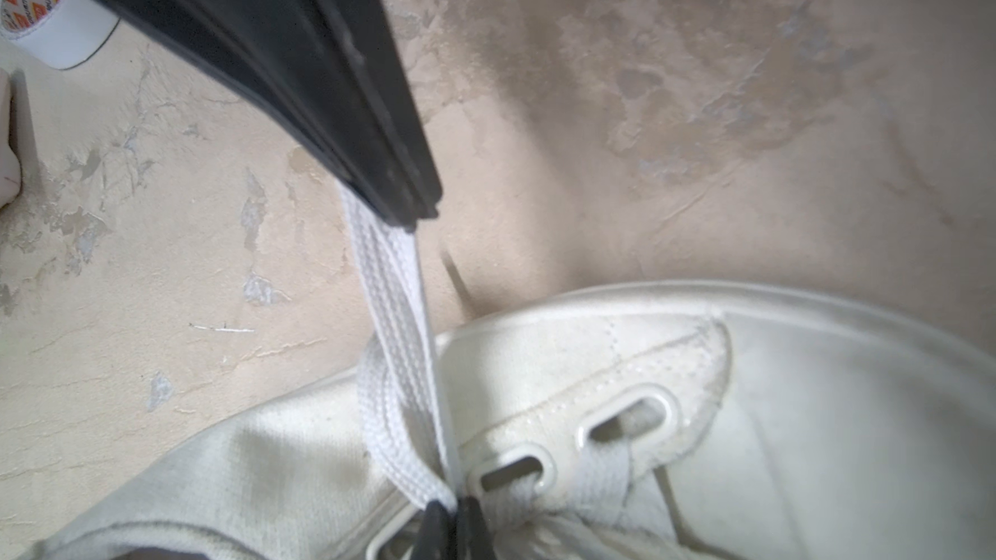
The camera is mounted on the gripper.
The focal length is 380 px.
Q1. up or down in the picture so the gripper points at the tape roll at (55, 22)
A) down
B) up
A1. B

Q2. How far away along the pointing direction is the tape roll at (55, 22) from the gripper fingertips?
A) 7.3 cm
B) 22.9 cm
C) 15.7 cm
D) 10.7 cm
A2. B

Q3. Is the tape roll at (55, 22) leftward or rightward of the gripper?
A) left
B) right
A3. A

